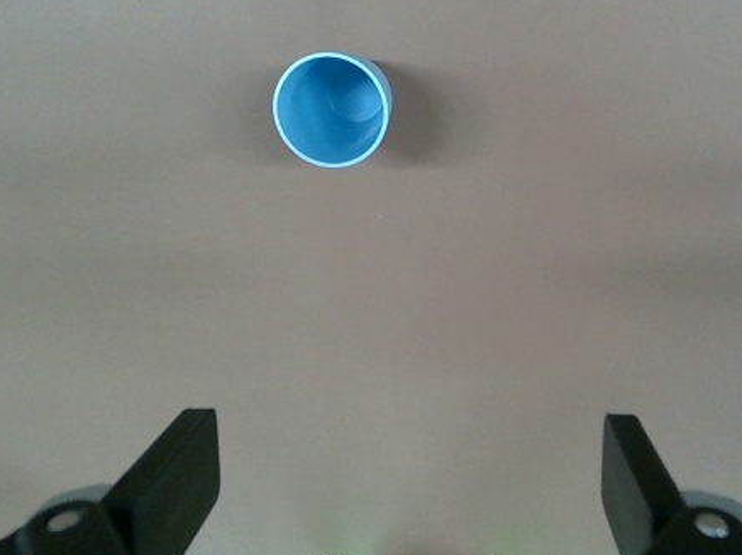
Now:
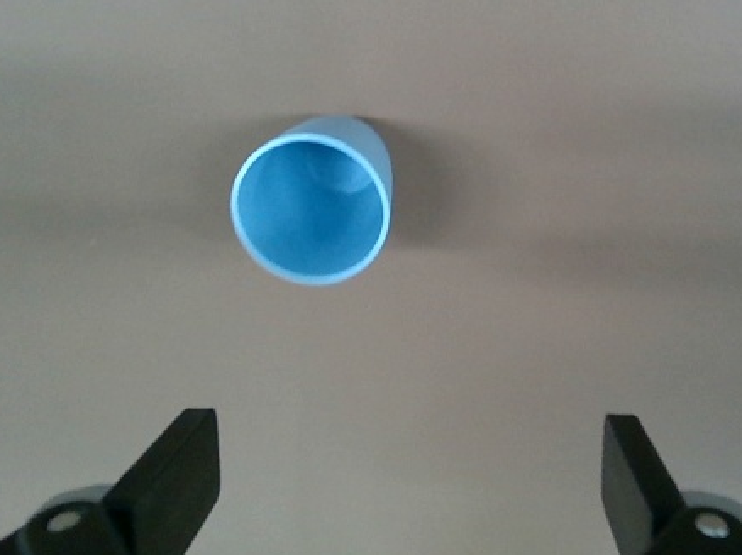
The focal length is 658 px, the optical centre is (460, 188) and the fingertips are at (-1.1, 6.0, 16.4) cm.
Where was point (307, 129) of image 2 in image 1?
[332, 51]
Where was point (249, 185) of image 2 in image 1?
[286, 94]
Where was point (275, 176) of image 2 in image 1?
[303, 95]
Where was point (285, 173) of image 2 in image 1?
[311, 95]
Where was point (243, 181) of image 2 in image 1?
[281, 90]
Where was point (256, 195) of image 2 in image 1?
[290, 103]
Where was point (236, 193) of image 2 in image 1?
[276, 95]
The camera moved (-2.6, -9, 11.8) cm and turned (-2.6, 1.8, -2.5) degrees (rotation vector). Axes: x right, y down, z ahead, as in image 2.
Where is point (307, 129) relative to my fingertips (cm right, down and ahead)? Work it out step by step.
In image 1: (332, 51)
Lens distortion: small
Corrected for the turn = (332, 51) rotated by (2.6, -1.8, 2.5) degrees = (316, 12)
Parallax in y = 12 − 129 = -117 px
Pixels from centre = 12 − 188 = -176 px
Depth = (focal length × move down − pixels from centre × move ahead) / parallax = (658 × (-9) − (-176) × 11.8) / (-117) = (-5922 − (-2076.8)) / (-117) = -3845.2 / (-117) = 32.9 cm
Right of the camera = (x − centre x) × depth / focal length = (307 − 460) × 32.9 / 658 = -7.6 cm
Down from the camera = (y − centre y) × depth / focal length = (129 − 188) × 32.9 / 658 = -2.9 cm
From the fingertips = (right, down, depth) − fingertips = (-7.6, -2.9, 32.9) − (-1.1, 6.0, 16.4) = (-6.5, -8.9, 16.5) cm
Between the fingers? no
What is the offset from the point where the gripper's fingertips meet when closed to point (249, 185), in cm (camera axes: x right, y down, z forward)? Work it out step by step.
In image 1: (286, 94)
Lens distortion: small
Corrected for the turn = (286, 94) rotated by (2.6, -1.8, 2.5) degrees = (267, 54)
Parallax in y = 54 − 185 = -131 px
Pixels from centre = 54 − 188 = -134 px
Depth = (focal length × move down − pixels from centre × move ahead) / parallax = (658 × (-9) − (-134) × 11.8) / (-131) = (-5922 − (-1581.2)) / (-131) = -4340.8 / (-131) = 33.1 cm
Right of the camera = (x − centre x) × depth / focal length = (249 − 460) × 33.1 / 658 = -10.6 cm
Down from the camera = (y − centre y) × depth / focal length = (185 − 188) × 33.1 / 658 = -0.2 cm
From the fingertips = (right, down, depth) − fingertips = (-10.6, -0.2, 33.1) − (-1.1, 6.0, 16.4) = (-9.5, -6.2, 16.7) cm
Between the fingers? no
